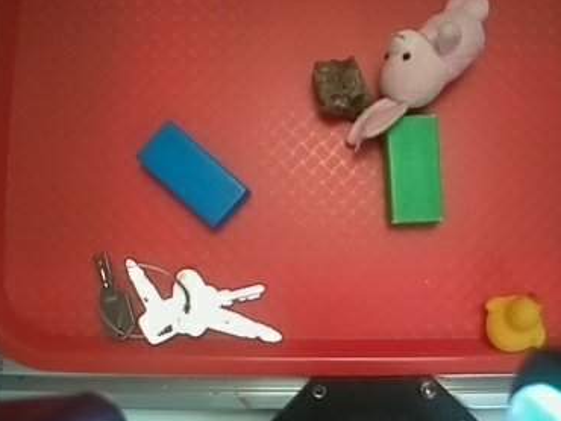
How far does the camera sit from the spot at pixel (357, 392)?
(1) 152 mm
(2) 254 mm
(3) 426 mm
2
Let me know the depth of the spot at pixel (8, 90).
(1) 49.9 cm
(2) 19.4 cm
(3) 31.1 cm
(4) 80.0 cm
3
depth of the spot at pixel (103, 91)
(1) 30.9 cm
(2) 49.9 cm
1
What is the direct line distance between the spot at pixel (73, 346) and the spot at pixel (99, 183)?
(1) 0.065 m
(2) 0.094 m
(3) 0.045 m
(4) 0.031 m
2
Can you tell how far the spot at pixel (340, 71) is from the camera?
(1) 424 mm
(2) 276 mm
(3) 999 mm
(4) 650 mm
2
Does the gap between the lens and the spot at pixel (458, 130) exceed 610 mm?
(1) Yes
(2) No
2
